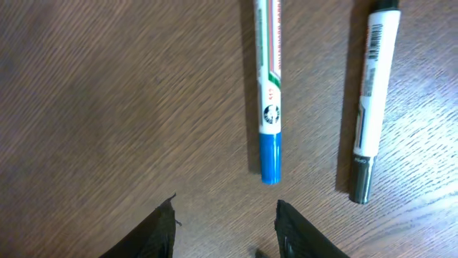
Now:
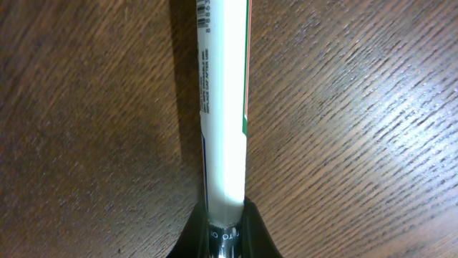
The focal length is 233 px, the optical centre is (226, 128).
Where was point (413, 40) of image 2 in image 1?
out of view
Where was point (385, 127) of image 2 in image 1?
[453, 112]
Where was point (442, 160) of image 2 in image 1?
out of view
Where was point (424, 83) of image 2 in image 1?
out of view
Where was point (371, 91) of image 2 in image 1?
[446, 92]
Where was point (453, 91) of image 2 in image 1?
out of view
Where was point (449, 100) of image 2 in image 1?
out of view
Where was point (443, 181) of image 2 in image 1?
out of view
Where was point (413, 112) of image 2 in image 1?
out of view
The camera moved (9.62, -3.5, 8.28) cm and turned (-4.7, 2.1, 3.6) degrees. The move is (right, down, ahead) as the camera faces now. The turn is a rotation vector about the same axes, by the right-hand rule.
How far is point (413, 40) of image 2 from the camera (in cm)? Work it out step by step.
Same point in image 1: out of view, so can't triangulate
Estimated depth ≈ 7.9 cm
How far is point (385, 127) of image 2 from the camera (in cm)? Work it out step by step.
Same point in image 1: (453, 112)
Lens distortion: small
Without the rotation = (453, 112) rotated by (4.7, -2.1, -3.6) degrees = (437, 80)
Parallax in x = 437 − 385 = 52 px
Pixels from centre = 437 − 226 = 211 px
Depth = (focal length × move right − pixels from centre × move ahead) ÷ parallax = (233 × 9.62 − 211 × 8.28) ÷ 52 = (2241.46 − 1747.08) ÷ 52 = 494.38 ÷ 52 = 9.5 cm
